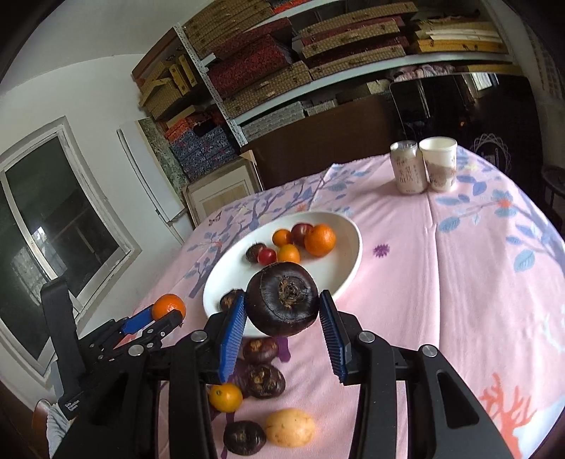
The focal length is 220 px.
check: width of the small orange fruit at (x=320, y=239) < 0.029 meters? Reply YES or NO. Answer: NO
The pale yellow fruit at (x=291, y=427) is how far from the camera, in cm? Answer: 12.6
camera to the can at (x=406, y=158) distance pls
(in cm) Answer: 31.0
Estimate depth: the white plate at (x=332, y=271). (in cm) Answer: 28.6
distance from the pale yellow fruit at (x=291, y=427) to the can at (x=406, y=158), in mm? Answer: 398
